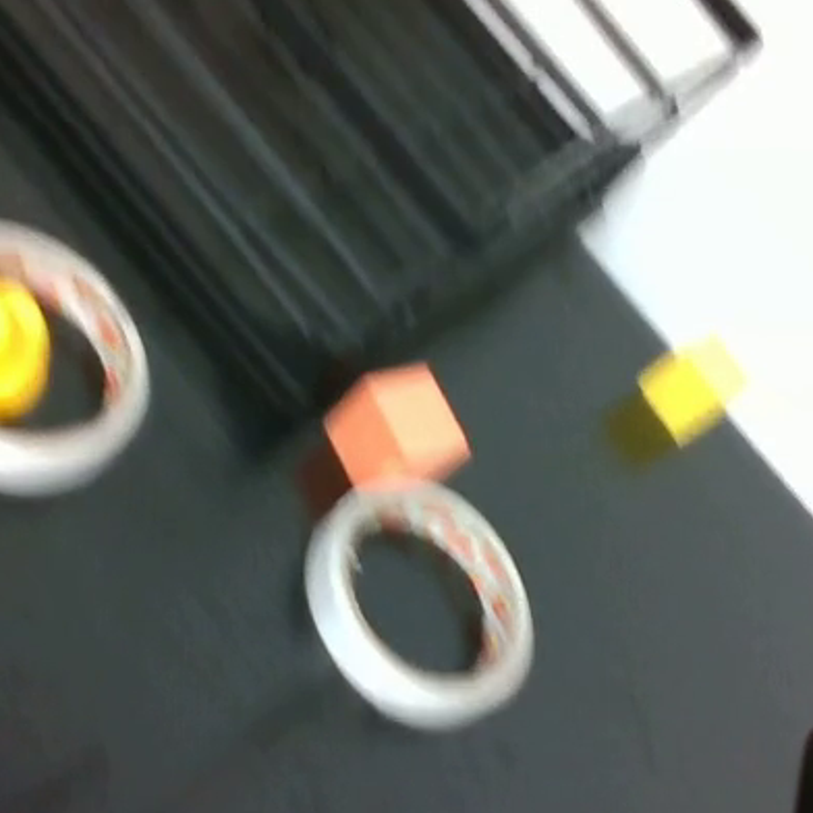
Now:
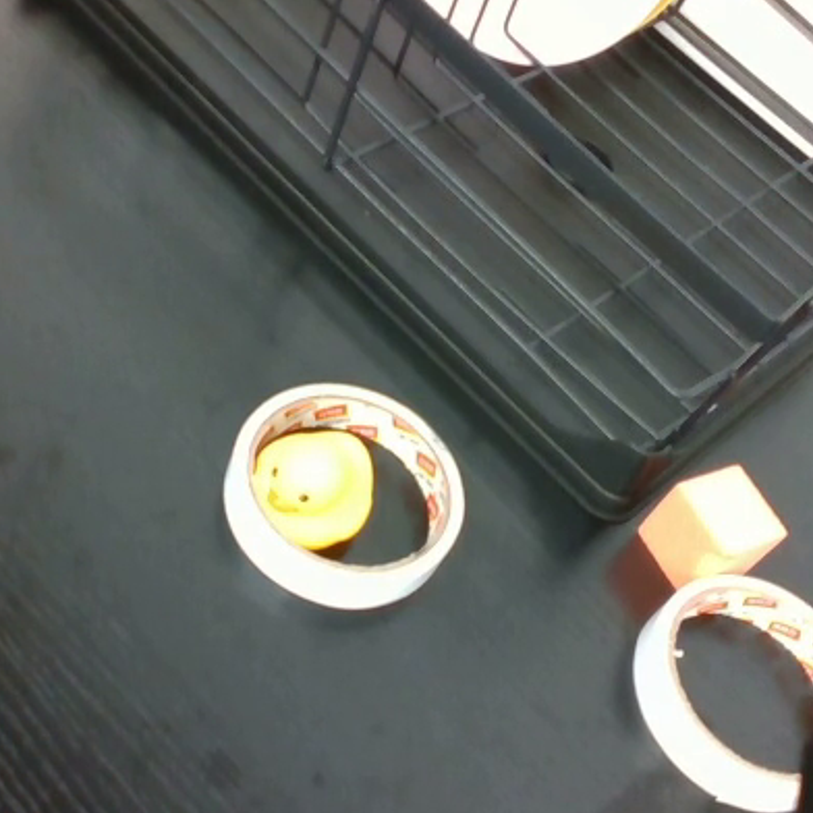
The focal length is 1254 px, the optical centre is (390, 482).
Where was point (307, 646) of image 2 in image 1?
out of view
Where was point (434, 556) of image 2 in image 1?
[109, 436]
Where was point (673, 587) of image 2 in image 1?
[354, 489]
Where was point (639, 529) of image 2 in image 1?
[328, 428]
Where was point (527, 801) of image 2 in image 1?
[187, 699]
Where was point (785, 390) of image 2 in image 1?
[481, 305]
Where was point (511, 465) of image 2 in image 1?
[202, 347]
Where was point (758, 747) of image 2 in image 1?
[424, 659]
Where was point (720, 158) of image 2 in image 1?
[442, 60]
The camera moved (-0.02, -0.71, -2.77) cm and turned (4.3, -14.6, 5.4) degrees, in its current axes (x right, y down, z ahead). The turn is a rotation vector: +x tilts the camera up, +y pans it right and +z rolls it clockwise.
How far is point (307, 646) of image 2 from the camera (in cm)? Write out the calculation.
Match in image 1: out of view, so can't triangulate
Depth: about 46.0 cm
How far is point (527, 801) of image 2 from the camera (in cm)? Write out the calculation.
Match in image 1: (187, 699)
Lens distortion: small
With the camera's turn undone = (187, 699) rotated by (-4.3, 14.6, -5.4) degrees = (534, 799)
Shift in x = 534 - 527 = 7 px, too small to triangulate
Depth: about 45.2 cm
